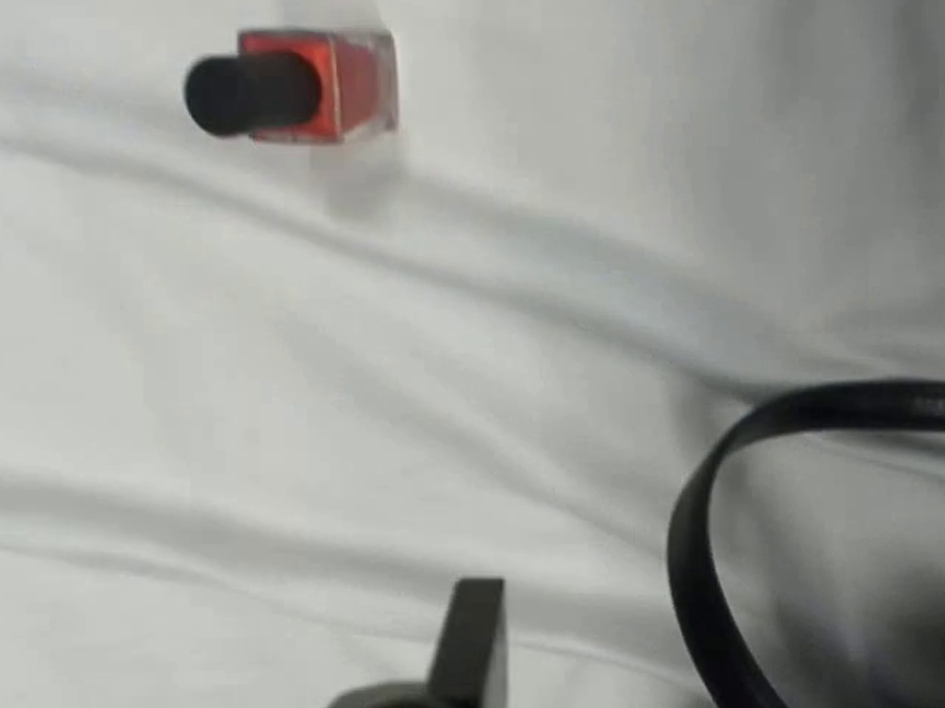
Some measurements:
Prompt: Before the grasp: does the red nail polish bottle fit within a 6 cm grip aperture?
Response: Yep.

